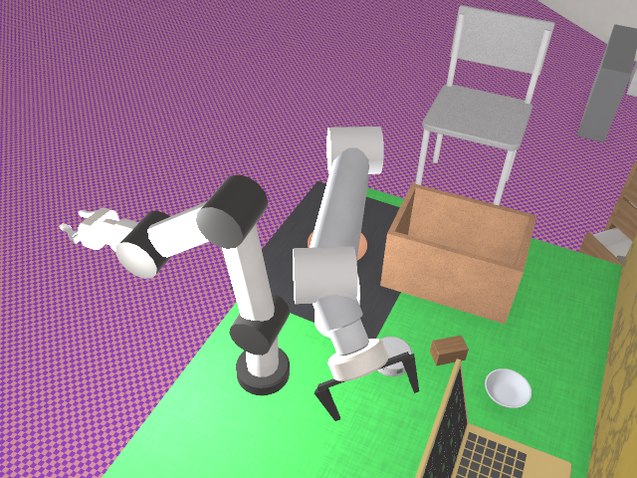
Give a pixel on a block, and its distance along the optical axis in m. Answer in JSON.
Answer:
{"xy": [448, 350], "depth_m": 1.322}

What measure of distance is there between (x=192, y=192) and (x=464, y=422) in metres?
2.228

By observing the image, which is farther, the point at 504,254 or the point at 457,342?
the point at 504,254

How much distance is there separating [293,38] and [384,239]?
3.171 m

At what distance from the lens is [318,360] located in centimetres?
134.3

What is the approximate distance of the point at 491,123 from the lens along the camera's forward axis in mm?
2822

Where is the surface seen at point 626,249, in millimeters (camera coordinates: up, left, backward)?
(-42, -1228, -2492)

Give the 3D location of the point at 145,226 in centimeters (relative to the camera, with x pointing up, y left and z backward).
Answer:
(2.2, 30.6, -110.7)

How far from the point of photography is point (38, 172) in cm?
323.2

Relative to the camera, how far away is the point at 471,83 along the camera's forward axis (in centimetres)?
402.5

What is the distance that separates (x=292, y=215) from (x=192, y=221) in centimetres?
67.0

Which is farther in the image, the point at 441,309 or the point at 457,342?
the point at 441,309

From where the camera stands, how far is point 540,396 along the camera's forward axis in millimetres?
1290

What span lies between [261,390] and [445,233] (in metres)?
0.623

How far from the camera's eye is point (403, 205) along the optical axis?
4.806 ft

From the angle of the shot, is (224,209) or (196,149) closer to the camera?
(224,209)

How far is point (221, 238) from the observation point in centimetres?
101.2

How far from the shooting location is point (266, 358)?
1229 millimetres
